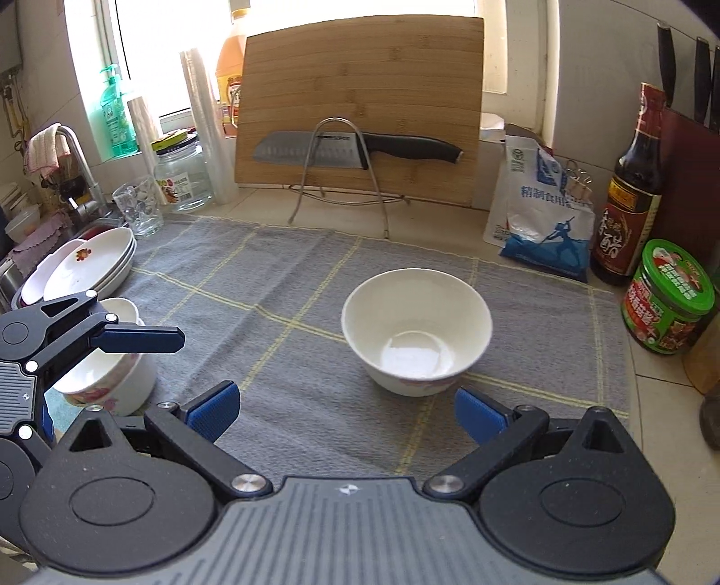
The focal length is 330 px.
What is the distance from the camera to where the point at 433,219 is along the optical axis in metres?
0.443

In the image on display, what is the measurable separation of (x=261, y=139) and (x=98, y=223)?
54.3 centimetres

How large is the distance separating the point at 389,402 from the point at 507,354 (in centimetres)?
11.5

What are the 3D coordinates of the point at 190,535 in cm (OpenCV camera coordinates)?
(-2.4, 3.5, 3.8)

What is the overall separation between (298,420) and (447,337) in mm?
138

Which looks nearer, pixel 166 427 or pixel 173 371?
pixel 166 427

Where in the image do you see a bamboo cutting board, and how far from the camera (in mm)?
[360, 99], 365 mm

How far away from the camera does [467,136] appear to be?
334 millimetres

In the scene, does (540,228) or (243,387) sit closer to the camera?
(243,387)

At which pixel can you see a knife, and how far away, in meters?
(351, 151), 0.387 meters

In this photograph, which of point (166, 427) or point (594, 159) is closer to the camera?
point (166, 427)

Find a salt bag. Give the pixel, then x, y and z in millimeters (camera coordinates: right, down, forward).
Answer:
(542,216), at (220, -105, 325)

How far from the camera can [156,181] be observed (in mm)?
517

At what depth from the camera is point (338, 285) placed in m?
0.358

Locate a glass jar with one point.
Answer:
(182, 176)

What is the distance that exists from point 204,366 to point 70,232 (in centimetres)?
102.4

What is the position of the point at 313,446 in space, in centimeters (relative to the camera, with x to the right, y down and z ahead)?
(-2.6, 10.1, 23.1)

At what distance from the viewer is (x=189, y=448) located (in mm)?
65

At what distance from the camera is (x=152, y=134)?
1.695 feet

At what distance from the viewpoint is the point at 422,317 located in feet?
0.927

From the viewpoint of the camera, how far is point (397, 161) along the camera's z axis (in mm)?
374
